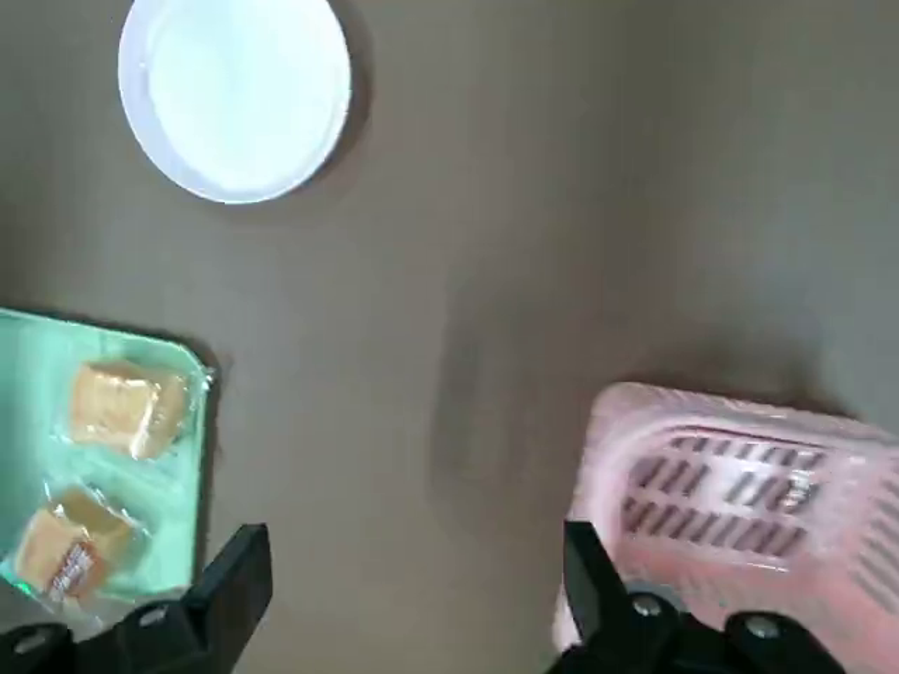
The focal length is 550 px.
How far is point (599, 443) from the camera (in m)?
0.342
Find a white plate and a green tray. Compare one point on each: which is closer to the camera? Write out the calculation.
White plate: at (235, 87), depth: about 42.4 cm
Green tray: at (42, 350), depth: about 49.1 cm
Compare the depths: 42.4 < 49.1
Answer: white plate
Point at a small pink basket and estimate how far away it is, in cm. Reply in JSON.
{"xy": [735, 506], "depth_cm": 46.0}
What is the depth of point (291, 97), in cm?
42.0
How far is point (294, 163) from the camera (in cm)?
42.8
